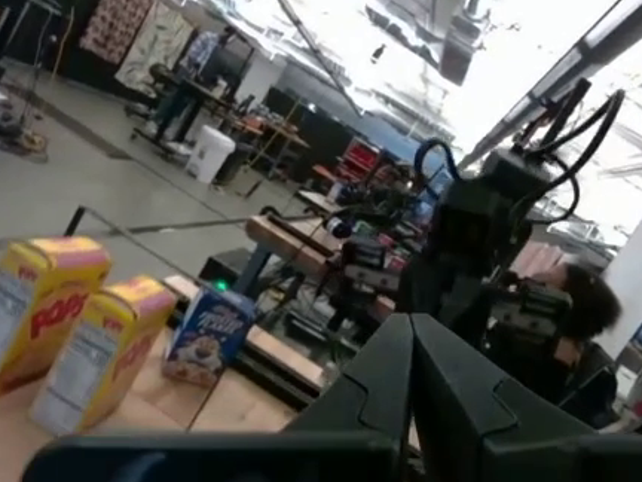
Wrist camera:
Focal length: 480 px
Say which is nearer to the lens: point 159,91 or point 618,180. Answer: That's point 618,180.
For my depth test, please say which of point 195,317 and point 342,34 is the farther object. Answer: It would be point 342,34.
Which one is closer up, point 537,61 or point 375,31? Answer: I'd say point 537,61.
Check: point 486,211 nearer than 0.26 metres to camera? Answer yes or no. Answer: no
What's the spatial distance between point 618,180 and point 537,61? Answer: Roughly 1.6 metres in a straight line.
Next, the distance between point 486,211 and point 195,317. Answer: About 0.4 metres.
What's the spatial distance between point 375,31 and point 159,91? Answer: roughly 2.5 metres
